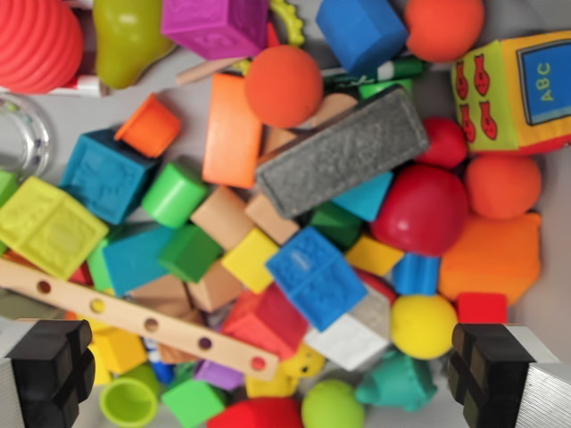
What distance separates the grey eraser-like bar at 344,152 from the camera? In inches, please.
The camera is 13.3 inches from the grey eraser-like bar at 344,152.

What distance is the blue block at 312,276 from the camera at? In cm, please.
34.6 centimeters from the camera.

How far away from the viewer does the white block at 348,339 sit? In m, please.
Estimated at 0.396 meters.

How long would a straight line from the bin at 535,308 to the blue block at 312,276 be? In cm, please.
Roughly 21.1 centimeters in a straight line.

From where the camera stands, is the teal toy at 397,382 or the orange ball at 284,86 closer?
The orange ball sits closer.

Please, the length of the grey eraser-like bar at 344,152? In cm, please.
Looks like 12.5 centimeters.

